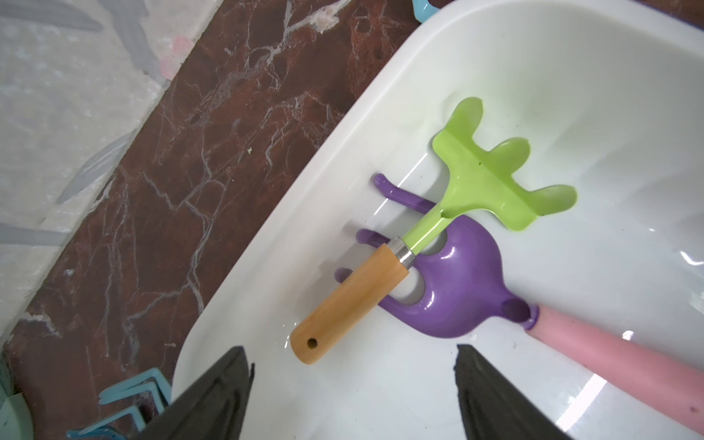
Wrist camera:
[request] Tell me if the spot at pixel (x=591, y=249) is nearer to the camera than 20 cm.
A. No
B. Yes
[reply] B. Yes
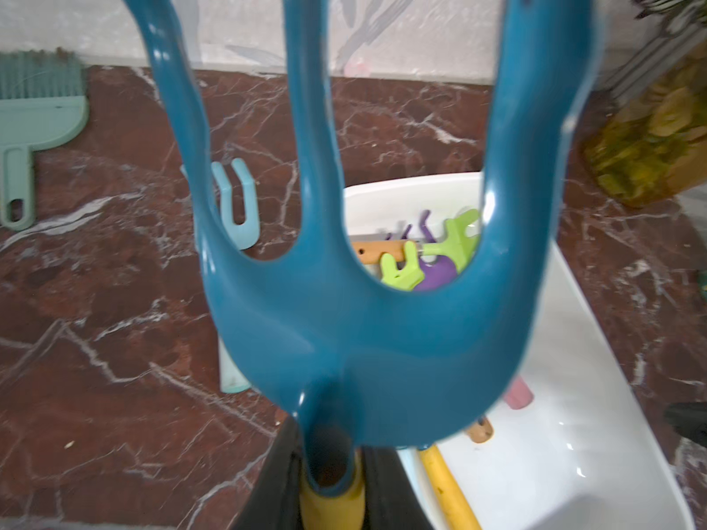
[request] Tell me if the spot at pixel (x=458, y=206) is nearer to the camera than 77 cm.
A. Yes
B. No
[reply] A. Yes
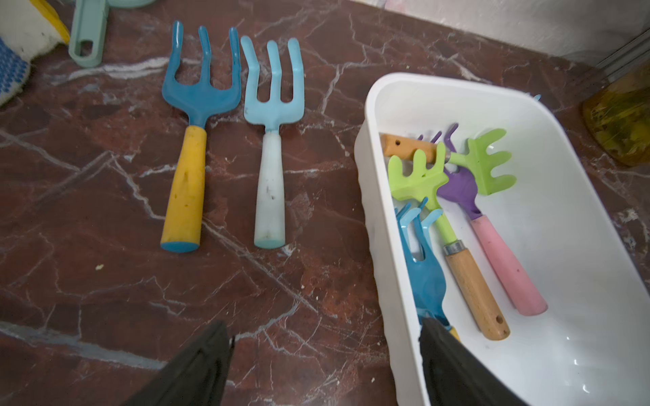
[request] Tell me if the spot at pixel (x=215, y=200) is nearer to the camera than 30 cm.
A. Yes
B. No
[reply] A. Yes
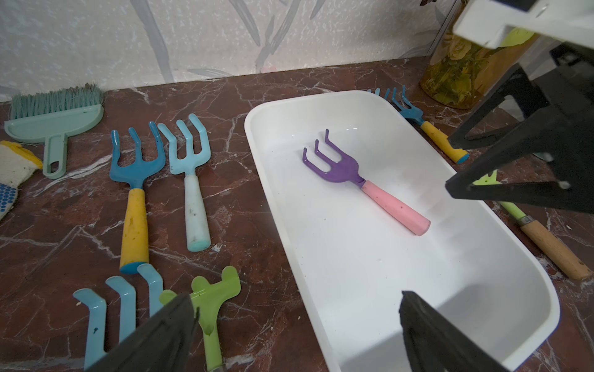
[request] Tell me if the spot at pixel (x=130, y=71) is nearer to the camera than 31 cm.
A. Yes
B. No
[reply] B. No
